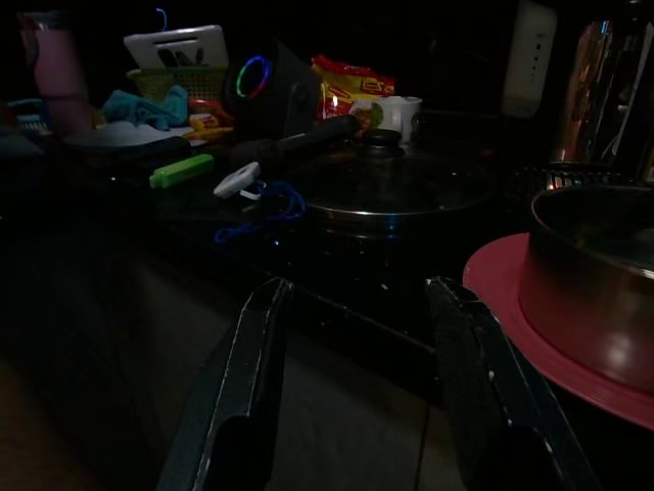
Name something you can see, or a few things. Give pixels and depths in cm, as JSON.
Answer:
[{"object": "bowl", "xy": [593, 266], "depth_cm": 19.3}]

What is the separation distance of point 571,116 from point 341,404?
0.37 m

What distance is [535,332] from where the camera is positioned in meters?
0.24

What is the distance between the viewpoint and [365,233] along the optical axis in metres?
0.39

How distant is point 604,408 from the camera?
0.18 m

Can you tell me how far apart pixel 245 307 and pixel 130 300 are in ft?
1.94

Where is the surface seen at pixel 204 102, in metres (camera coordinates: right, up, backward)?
(-0.255, 0.286, -0.848)

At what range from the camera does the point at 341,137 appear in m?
0.62

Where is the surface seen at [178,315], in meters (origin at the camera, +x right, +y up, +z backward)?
(-0.191, -0.091, -0.523)

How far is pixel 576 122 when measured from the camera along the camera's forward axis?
1.422ft

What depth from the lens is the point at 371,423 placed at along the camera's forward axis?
340mm

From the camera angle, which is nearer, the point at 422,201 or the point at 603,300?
the point at 603,300

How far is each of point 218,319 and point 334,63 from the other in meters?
0.48

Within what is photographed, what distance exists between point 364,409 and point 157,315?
348mm

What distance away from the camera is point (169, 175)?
1.708ft

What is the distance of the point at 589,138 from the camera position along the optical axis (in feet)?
1.42

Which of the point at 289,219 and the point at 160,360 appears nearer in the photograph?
the point at 289,219

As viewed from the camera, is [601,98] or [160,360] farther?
[160,360]
